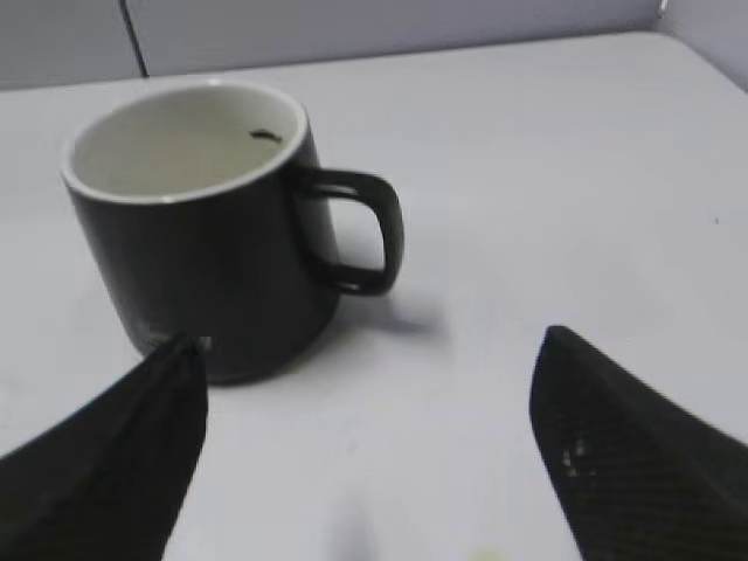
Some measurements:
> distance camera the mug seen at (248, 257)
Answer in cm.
18.1 centimetres
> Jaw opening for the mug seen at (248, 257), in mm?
92 millimetres
